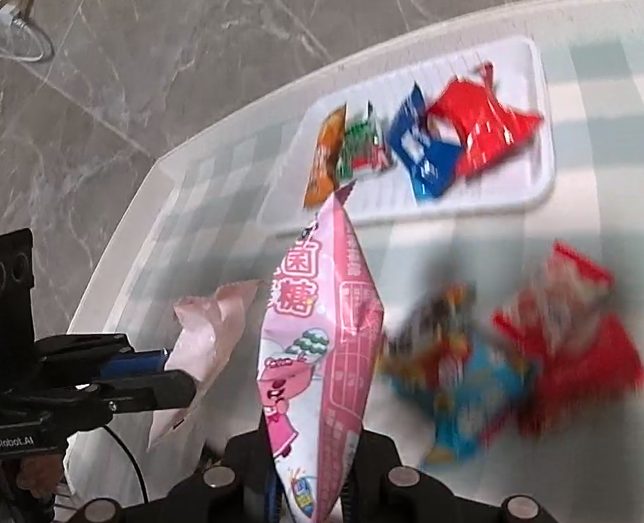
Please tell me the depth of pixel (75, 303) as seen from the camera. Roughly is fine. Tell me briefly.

The camera is 60 centimetres from pixel (75, 303).

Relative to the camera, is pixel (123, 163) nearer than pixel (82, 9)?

no

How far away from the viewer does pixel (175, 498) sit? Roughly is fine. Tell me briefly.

Pixel (175, 498) sits about 6 centimetres away.

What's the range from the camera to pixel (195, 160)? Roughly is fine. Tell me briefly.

The depth is 66 centimetres.

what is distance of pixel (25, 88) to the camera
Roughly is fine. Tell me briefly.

Looks like 52 centimetres.

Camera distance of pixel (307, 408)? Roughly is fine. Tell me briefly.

It's 8 centimetres away.

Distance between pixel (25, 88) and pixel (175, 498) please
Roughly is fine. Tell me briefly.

Roughly 78 centimetres in a straight line.

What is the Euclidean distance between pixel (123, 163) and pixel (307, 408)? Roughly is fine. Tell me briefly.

About 74 centimetres apart.

